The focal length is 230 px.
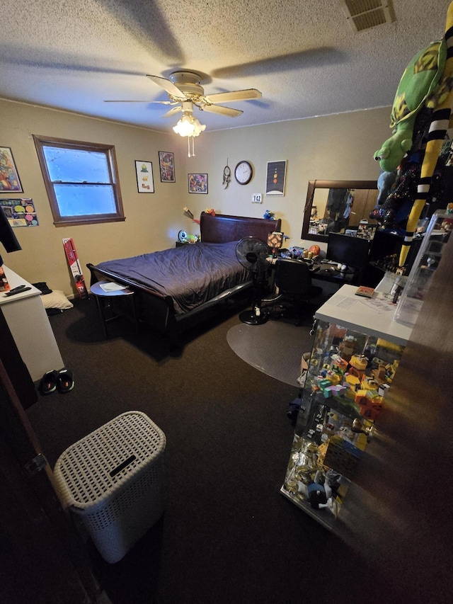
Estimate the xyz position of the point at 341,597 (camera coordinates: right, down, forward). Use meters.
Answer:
(0.30, 0.77, 0.61)

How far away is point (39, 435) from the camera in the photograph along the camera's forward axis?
1.62 m

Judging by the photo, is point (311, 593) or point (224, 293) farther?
point (224, 293)

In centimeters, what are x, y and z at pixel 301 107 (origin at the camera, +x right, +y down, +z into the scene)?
(86, -224, 269)

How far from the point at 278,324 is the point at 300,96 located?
2.48m

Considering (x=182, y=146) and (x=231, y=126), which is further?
(x=182, y=146)

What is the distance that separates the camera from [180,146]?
4.36 m

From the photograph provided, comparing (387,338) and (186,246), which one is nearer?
(387,338)

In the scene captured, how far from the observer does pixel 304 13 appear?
1.23 m

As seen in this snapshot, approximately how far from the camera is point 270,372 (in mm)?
2254

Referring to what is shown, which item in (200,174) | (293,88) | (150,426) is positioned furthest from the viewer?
(200,174)

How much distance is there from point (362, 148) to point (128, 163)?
3.40m

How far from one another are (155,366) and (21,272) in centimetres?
243

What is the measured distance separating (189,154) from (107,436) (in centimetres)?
418

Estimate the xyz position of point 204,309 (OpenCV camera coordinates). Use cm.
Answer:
(-26, 9, 274)

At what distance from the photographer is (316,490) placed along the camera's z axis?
126cm

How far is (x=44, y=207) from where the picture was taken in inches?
124

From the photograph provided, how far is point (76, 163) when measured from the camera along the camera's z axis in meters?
3.37

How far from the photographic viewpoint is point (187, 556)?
1.12 meters

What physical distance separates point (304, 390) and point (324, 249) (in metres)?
2.63

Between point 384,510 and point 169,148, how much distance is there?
5133 millimetres

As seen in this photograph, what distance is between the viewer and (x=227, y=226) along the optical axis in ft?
13.8

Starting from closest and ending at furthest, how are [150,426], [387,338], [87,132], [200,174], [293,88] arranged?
[387,338] < [150,426] < [293,88] < [87,132] < [200,174]
